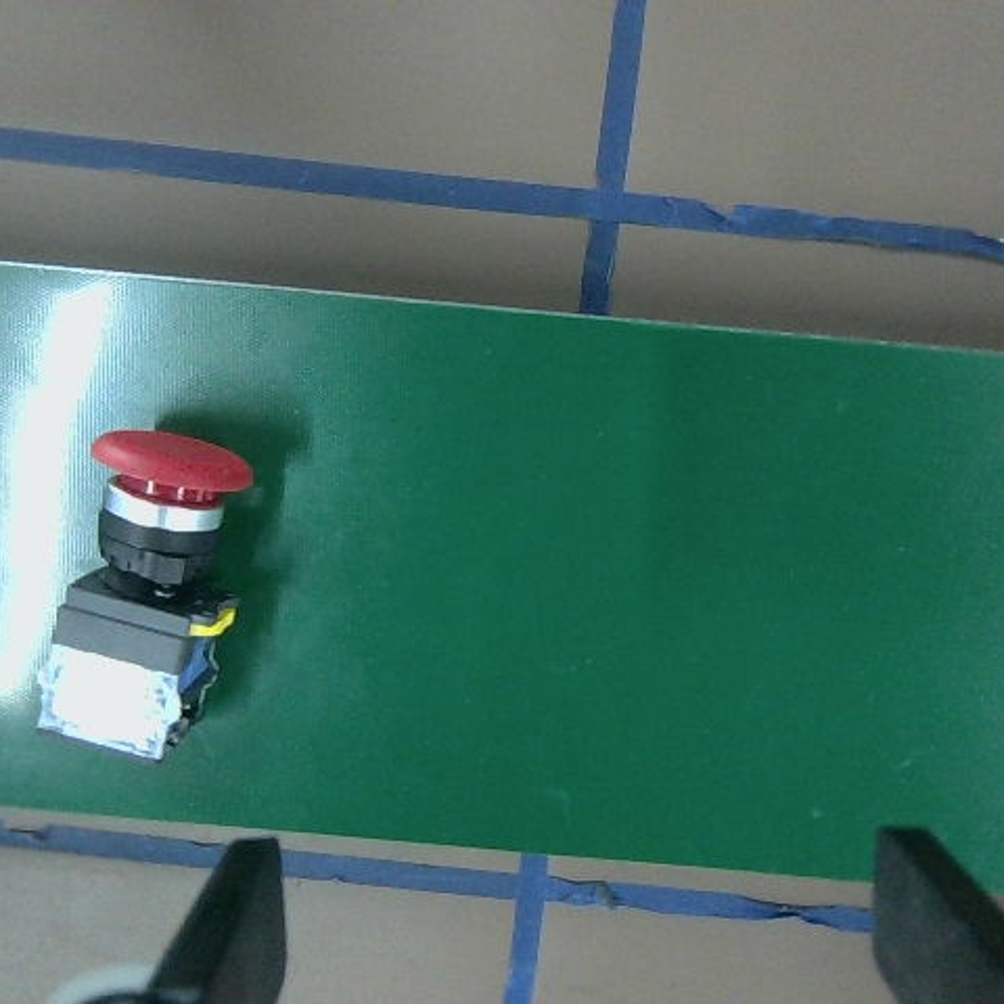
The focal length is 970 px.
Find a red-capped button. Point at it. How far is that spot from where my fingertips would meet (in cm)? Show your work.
Where the fingertips would meet: at (571, 852), depth ≈ 16.0 cm
Red-capped button: at (164, 465), depth ≈ 23.5 cm
Forward = object depth − fingertip depth = 23.5 − 16.0 = 7.5 cm
Right of the fingertips ≈ -9.3 cm
Down from the fingertips ≈ -6.7 cm
Distance = √(forward² + right² + down²) = √(7.5² + (-9.3)² + (-6.7)²) = 13.7 cm
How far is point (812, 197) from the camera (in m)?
0.317
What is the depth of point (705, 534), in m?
0.259
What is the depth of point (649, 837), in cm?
26.8
